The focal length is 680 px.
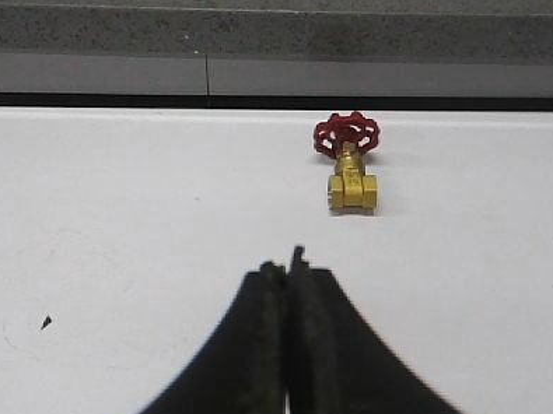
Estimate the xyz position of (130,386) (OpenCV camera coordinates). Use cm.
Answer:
(-8.2, 10.1, 39.7)

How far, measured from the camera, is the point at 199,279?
1.496ft

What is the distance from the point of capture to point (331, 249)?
476mm

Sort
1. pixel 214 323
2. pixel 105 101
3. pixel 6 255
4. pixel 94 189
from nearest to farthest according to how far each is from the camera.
pixel 214 323 → pixel 6 255 → pixel 94 189 → pixel 105 101

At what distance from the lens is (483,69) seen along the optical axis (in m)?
0.573

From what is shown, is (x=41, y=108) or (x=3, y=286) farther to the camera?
(x=41, y=108)

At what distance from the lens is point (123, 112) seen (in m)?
0.592

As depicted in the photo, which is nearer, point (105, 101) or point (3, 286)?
point (3, 286)

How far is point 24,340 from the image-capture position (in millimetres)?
419

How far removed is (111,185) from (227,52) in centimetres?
14.3

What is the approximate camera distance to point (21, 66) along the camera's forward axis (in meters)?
0.572

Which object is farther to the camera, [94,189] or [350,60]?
[350,60]

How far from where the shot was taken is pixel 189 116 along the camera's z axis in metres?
0.588

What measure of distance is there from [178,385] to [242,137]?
1.610 feet

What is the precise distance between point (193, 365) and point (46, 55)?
52.8 centimetres

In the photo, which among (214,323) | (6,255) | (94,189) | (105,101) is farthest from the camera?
(105,101)

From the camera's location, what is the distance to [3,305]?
0.438 metres

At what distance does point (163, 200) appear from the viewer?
0.510 meters

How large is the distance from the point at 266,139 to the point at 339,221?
111mm

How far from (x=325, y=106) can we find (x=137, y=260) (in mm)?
229

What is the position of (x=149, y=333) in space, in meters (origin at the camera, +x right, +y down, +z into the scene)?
(-0.077, 0.076, 0.424)

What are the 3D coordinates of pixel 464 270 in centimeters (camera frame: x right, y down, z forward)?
(12.6, 4.2, 46.5)

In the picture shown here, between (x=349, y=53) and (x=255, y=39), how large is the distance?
0.255 feet
